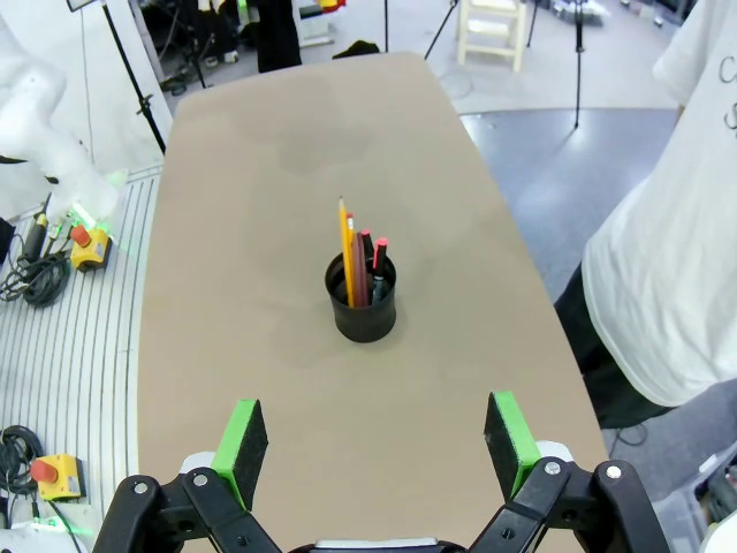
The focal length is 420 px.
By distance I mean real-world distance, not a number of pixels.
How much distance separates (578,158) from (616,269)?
1.779m

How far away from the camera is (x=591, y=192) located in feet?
6.214

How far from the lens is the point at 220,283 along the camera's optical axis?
23.75 inches

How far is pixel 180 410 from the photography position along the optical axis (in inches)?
19.88

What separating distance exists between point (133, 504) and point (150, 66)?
2.207 m

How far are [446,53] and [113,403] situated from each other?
111.85 inches

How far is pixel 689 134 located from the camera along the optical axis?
377mm

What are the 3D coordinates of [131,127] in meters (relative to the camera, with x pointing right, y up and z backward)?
(-1.183, 0.800, -1.753)

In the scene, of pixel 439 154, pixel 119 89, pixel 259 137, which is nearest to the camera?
pixel 439 154

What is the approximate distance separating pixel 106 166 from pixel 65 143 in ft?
4.359

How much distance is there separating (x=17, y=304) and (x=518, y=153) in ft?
7.290

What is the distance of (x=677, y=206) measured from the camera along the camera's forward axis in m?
0.415

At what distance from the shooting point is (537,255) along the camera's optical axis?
1.728 metres

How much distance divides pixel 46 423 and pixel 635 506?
0.921 meters

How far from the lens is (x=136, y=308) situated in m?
0.750

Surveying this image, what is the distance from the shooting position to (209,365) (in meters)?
0.537

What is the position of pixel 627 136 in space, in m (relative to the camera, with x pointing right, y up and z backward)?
(1.582, 0.925, -2.106)

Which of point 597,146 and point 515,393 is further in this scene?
point 597,146

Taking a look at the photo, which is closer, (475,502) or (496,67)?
(475,502)

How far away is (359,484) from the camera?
1.476 ft

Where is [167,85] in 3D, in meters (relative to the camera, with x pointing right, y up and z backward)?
(-1.463, 1.467, -2.557)

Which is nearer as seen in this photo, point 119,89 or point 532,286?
point 532,286

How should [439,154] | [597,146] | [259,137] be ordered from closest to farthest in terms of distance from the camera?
1. [439,154]
2. [259,137]
3. [597,146]
